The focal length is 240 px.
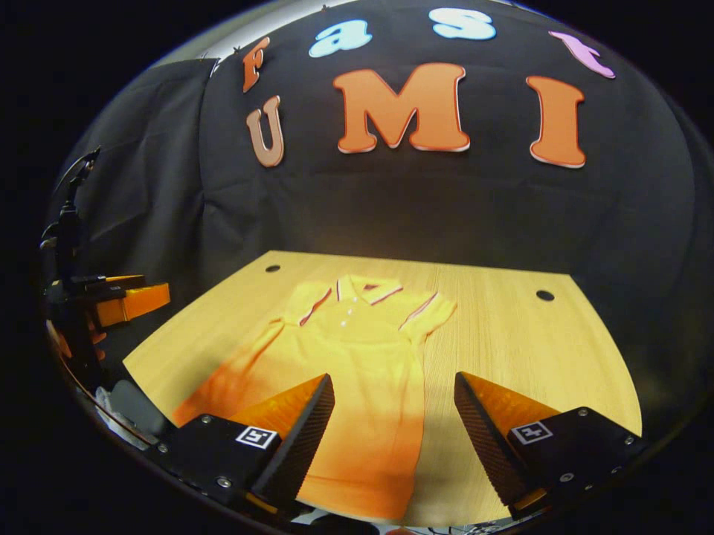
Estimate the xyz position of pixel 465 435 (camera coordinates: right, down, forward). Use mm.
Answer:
(128, 243, 207)

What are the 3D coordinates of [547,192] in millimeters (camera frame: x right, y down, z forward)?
(488, -234, 450)

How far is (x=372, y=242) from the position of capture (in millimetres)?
747

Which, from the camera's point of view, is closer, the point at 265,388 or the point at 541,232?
the point at 265,388

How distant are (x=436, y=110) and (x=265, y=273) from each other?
72.7cm

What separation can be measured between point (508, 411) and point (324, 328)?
406mm

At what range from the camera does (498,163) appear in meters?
0.470

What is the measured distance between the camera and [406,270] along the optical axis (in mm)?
681

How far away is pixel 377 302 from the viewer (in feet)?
1.756

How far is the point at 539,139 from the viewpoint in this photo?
379 millimetres

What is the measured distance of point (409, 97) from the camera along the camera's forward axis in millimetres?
446

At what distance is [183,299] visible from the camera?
2.960 feet

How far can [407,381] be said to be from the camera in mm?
313

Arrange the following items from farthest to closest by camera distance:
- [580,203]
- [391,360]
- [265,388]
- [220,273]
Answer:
[220,273]
[580,203]
[391,360]
[265,388]

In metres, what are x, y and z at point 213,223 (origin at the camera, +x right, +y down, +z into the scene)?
(-0.625, -0.216, 0.883)

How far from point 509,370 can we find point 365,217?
58.9 cm

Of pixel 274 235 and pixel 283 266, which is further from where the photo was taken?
pixel 274 235

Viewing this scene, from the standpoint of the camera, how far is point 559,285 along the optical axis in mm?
493

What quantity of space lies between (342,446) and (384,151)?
0.703 metres

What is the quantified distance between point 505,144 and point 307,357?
26.96 inches

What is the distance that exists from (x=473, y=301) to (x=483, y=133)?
47.2 cm

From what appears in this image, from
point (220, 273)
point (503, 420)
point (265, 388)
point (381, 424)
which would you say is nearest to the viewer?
point (503, 420)

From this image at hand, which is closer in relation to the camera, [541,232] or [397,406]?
[397,406]
